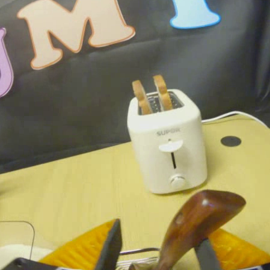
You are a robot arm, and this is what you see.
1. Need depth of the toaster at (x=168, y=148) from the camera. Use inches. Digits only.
11.5
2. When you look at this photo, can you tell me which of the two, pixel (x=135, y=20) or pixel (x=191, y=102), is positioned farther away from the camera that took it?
pixel (x=135, y=20)
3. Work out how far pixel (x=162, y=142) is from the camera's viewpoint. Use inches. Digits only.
11.7
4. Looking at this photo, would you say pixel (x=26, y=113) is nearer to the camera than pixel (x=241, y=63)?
No
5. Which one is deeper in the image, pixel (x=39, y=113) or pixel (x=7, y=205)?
pixel (x=39, y=113)
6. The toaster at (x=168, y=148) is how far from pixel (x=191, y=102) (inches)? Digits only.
4.5
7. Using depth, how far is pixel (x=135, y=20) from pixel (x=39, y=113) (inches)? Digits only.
19.9
